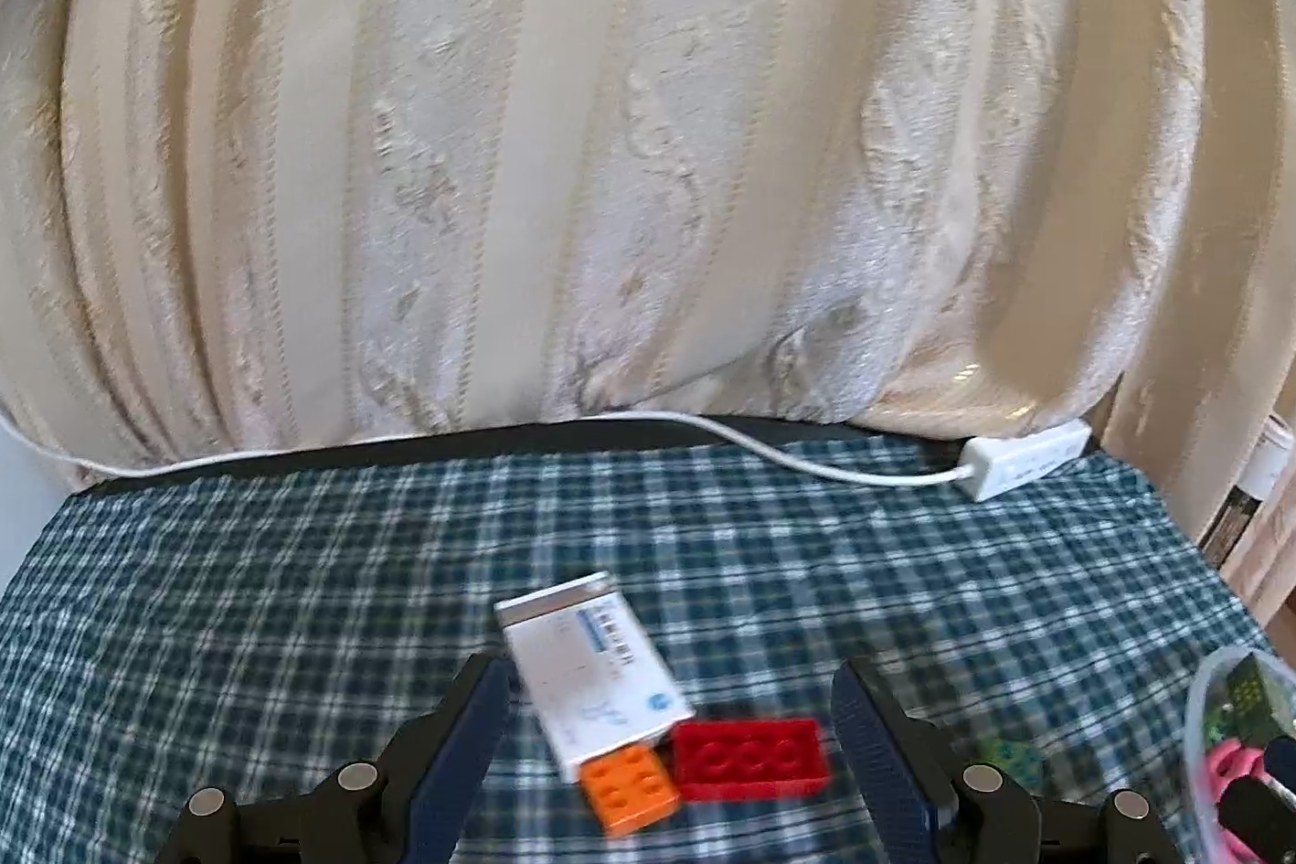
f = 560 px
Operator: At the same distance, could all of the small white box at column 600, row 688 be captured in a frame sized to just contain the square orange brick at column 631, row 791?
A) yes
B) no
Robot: B
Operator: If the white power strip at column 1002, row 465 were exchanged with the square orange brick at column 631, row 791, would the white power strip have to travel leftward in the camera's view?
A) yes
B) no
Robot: A
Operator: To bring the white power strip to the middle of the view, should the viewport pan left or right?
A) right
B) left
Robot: A
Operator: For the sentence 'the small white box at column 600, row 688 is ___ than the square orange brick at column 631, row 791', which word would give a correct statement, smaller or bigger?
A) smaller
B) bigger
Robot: B
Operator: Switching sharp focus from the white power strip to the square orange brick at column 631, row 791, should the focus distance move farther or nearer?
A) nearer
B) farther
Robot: A
